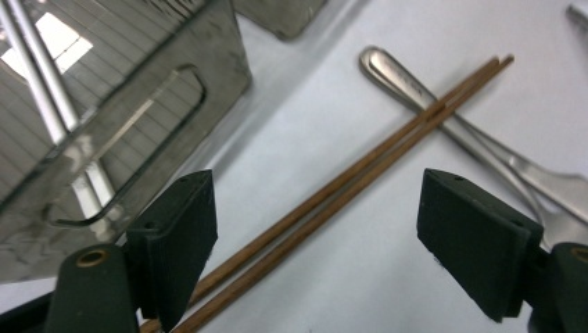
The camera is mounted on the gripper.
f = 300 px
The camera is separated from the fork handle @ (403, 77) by 17.9 centimetres.
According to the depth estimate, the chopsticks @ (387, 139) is 16.5 centimetres from the camera.
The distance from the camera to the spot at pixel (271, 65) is 19.3 centimetres.
